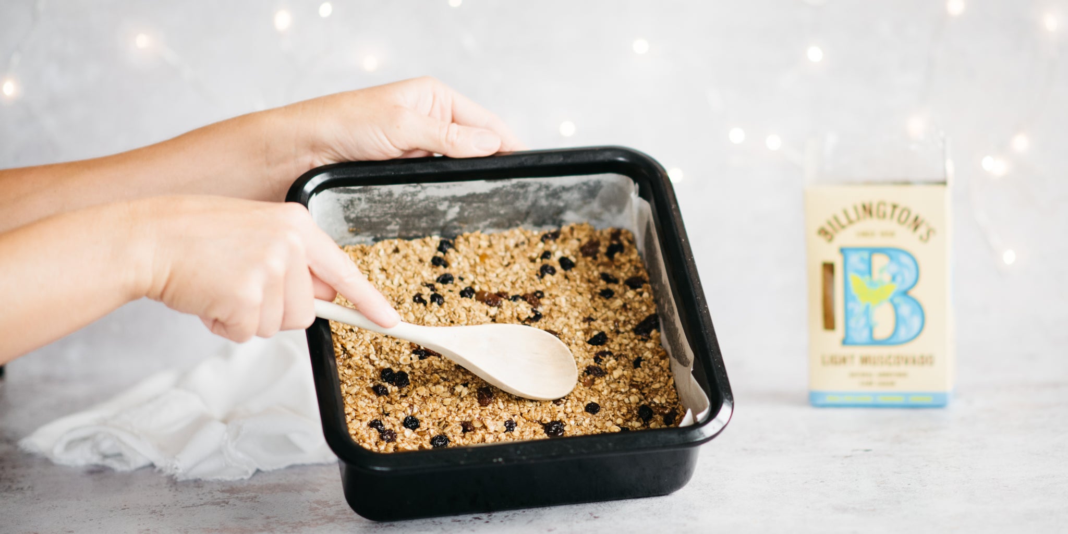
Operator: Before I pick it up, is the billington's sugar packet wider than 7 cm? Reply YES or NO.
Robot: YES.
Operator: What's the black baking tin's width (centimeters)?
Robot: ~22.2 cm.
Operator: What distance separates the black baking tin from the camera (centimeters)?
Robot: ~58.7 cm.
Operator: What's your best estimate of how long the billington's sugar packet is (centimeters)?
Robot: ~15.1 cm.
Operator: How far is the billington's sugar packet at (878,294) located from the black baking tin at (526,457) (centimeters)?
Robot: ~32.6 cm.
